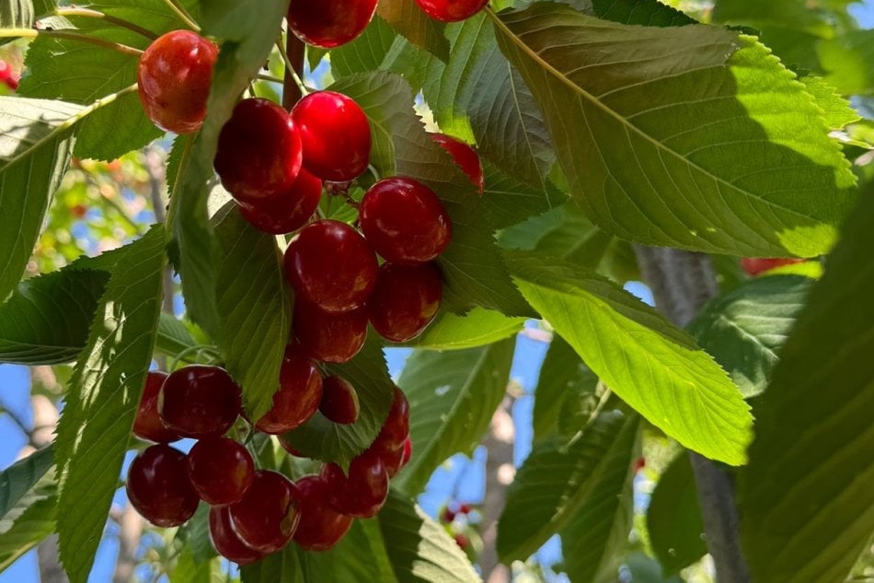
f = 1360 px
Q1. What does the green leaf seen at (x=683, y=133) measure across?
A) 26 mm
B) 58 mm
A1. B

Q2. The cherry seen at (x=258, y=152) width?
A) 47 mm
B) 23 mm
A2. B

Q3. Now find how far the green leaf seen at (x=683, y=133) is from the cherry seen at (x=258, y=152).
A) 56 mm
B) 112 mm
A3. B

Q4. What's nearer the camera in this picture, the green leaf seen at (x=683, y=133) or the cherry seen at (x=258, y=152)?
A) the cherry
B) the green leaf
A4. A

